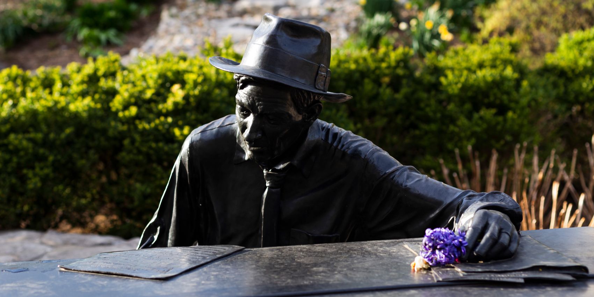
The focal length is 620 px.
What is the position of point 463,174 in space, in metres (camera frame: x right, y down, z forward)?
(1.58, 0.25, 5.86)

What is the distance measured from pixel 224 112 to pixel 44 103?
1483 mm

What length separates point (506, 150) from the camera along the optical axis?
19.7 ft

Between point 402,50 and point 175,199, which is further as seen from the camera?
point 402,50

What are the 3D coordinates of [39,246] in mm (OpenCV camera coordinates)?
(-2006, 767, 4812)

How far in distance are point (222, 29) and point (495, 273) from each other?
9630 millimetres

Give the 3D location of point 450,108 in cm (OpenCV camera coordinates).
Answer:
(145, -38, 583)

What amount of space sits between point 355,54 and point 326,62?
148 inches

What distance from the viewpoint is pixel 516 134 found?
5.91 m

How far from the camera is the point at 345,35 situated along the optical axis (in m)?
10.6

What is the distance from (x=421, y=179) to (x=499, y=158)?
3764mm

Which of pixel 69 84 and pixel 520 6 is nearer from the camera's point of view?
pixel 69 84

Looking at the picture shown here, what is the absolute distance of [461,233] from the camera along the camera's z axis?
82.0 inches

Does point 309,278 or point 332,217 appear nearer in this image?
point 309,278

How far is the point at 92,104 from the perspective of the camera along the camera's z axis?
5.14m

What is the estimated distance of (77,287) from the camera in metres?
1.90

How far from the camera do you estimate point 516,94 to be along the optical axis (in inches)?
233

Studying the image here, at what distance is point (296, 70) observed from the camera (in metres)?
2.33

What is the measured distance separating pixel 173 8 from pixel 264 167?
403 inches

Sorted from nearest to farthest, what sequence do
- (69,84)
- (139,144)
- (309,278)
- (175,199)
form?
(309,278)
(175,199)
(139,144)
(69,84)

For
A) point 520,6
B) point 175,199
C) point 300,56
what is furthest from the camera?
point 520,6

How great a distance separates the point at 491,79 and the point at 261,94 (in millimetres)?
4116

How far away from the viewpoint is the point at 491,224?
209 cm
